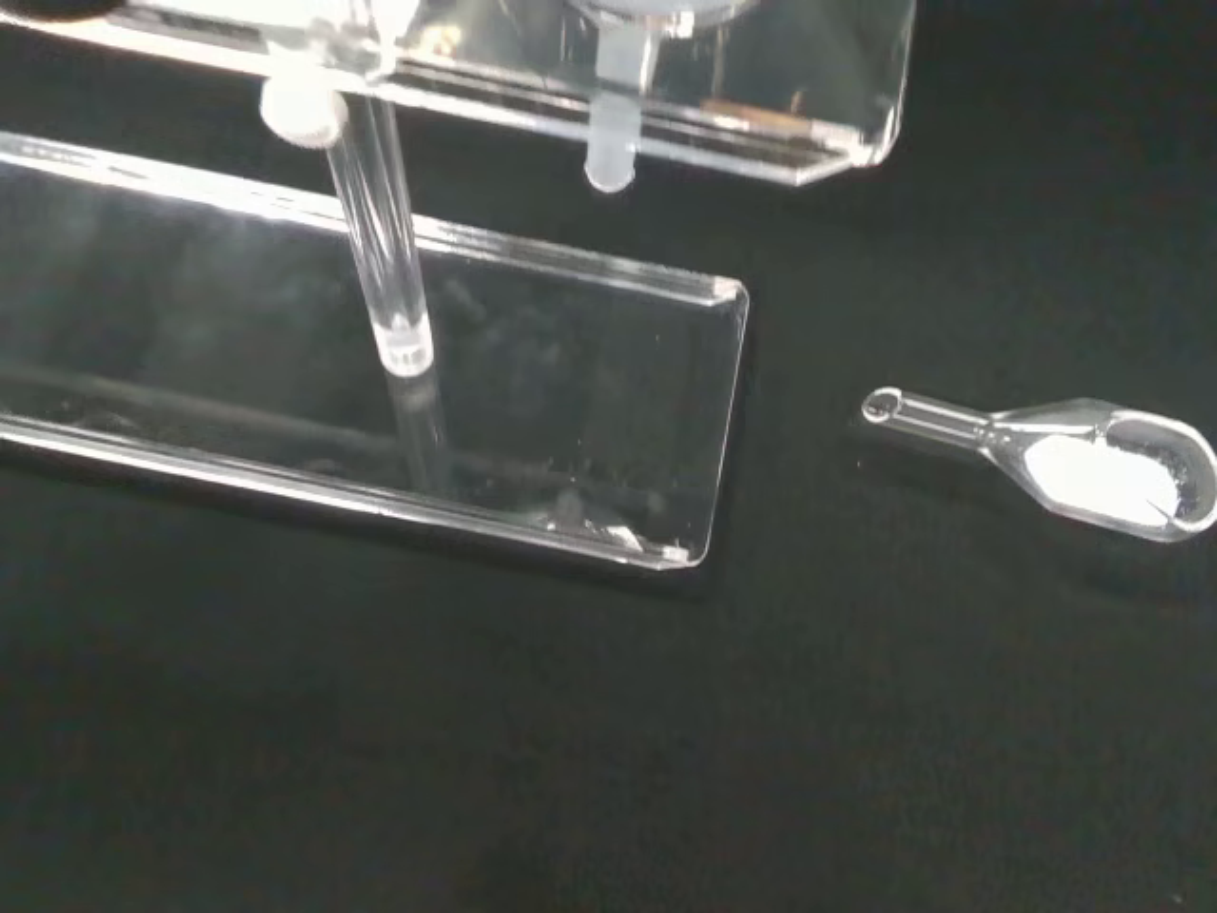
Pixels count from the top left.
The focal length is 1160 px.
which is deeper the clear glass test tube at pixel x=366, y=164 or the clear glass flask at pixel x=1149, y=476 clear glass flask
